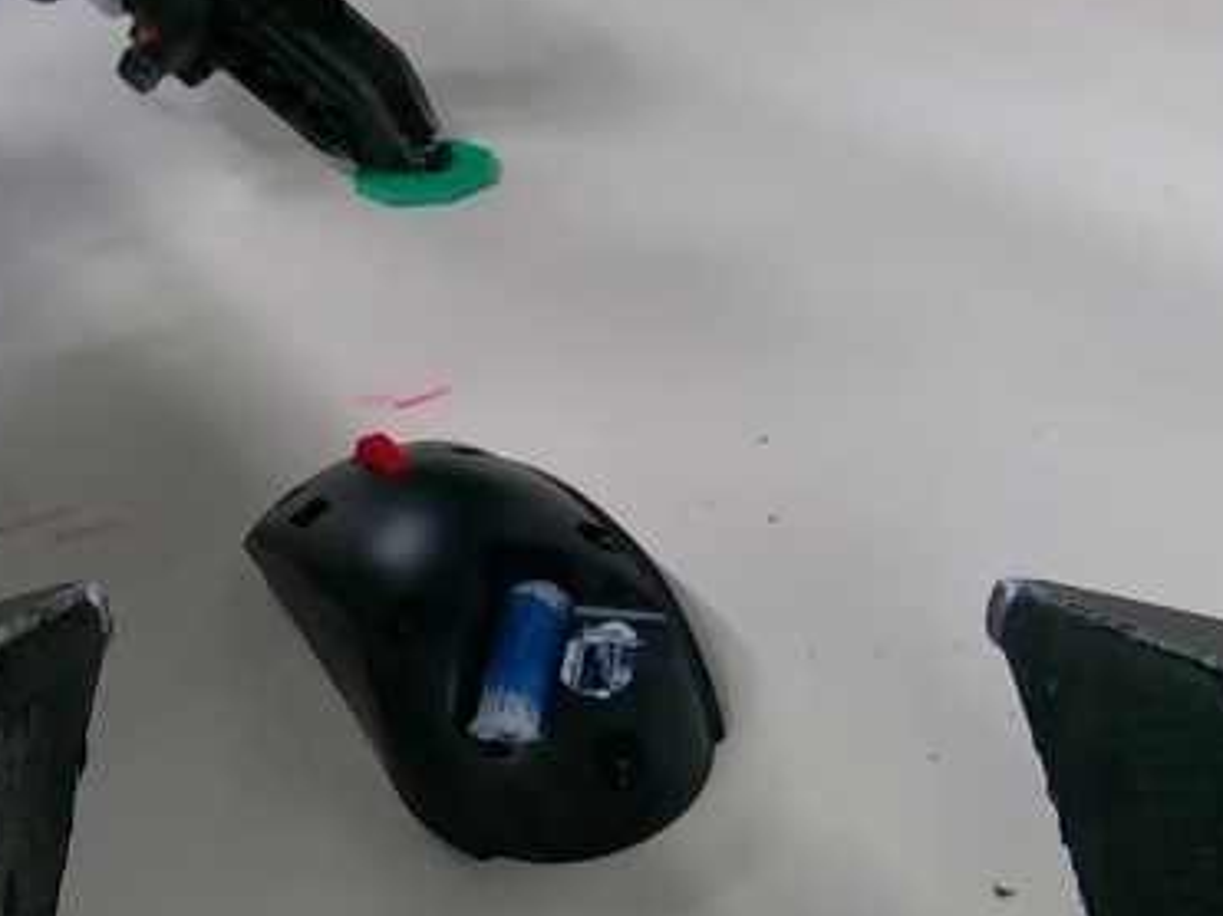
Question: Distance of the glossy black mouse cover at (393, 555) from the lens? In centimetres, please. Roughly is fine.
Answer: 23 centimetres

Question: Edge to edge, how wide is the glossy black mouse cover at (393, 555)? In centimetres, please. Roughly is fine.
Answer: 6 centimetres

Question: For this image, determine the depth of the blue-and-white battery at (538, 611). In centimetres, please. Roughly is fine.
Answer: 22 centimetres

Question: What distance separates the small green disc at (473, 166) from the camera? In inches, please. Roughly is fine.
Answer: 17 inches

